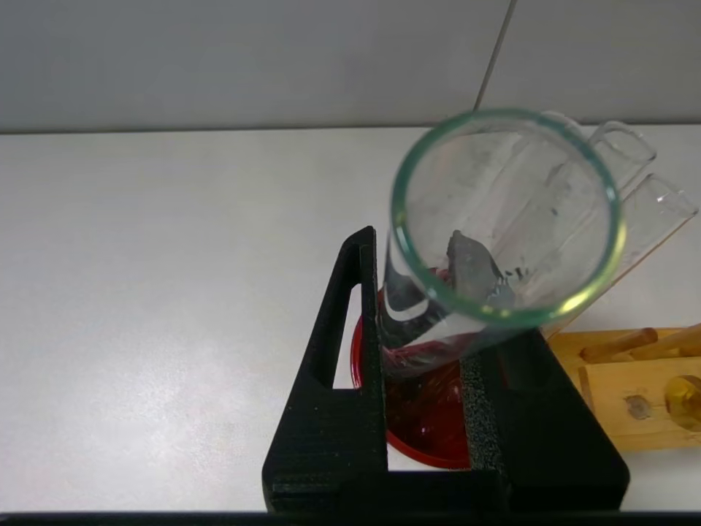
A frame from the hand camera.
Input: What distance separates the spot at (97,175) from the camera? Answer in a sentence.
Output: In this image, the depth of the spot at (97,175) is roughly 33.3 cm.
Input: Report the depth value at the spot at (178,61). Answer in a sentence.
Output: The spot at (178,61) has a depth from the camera of 28.7 cm.
Input: Need depth of the spot at (320,235) from the camera. Answer in a sentence.
Output: In camera coordinates, the spot at (320,235) has a depth of 31.4 cm.
Input: Tell me how far into the scene the spot at (570,98) sits, measured from the camera. Answer in a sentence.
Output: The estimated depth of the spot at (570,98) from the camera is 31.9 cm.
Input: What depth would a depth sensor at the camera report for the spot at (163,83)? Answer in a sentence.
Output: The depth of the spot at (163,83) is 30.4 cm.
